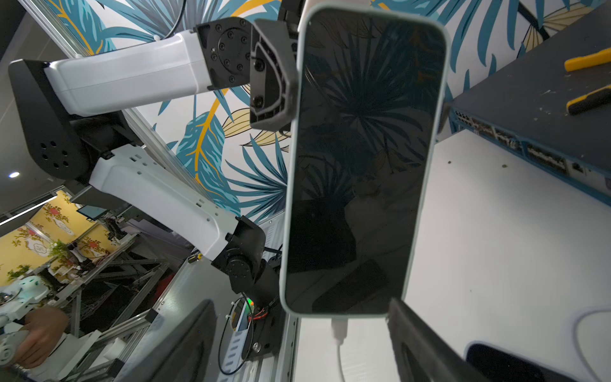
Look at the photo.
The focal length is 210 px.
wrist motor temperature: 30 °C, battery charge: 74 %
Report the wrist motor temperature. 30 °C
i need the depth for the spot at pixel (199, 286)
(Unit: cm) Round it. Approximately 63cm.
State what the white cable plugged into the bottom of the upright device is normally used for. It is normally used to charge the device or transfer data.
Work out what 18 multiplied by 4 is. 18 multiplied by 4 is 72.
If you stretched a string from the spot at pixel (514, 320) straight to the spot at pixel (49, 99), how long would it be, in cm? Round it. Approximately 50cm.
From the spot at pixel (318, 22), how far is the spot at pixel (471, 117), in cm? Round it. Approximately 47cm.
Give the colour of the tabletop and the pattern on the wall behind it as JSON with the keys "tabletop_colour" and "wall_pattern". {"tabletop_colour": "white", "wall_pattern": "tropical leaves"}
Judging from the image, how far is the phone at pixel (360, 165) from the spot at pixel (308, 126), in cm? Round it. Approximately 3cm.
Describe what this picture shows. A phone with a dark screen stands upright in front of the gripper, with a white and black robot arm beside it and a leaf-patterned wall behind.
